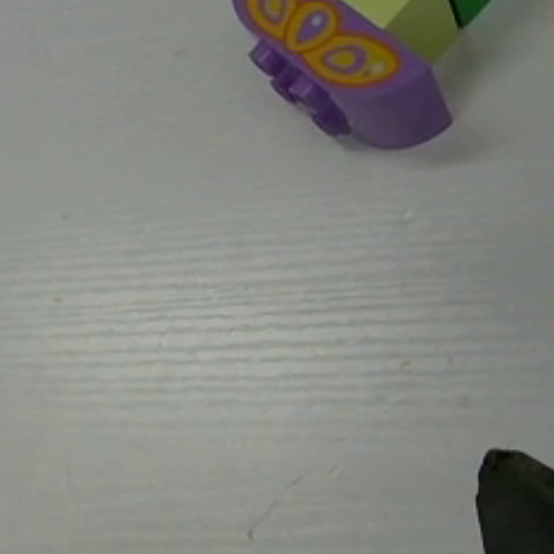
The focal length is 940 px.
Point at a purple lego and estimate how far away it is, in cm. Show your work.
Pixel: (365, 88)
Opposite edges: (296, 105), (361, 15)
Size in the image = sqrt((361 - 296)^2 + (105 - 15)^2) = 111 px
True size ≈ 2.7 cm
Distance = focal length * true size / size in the image = 940 * 2.7 / 111 = 22.9 cm
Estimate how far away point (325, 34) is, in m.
0.223
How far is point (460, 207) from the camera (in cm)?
23.4
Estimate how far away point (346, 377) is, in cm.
23.7
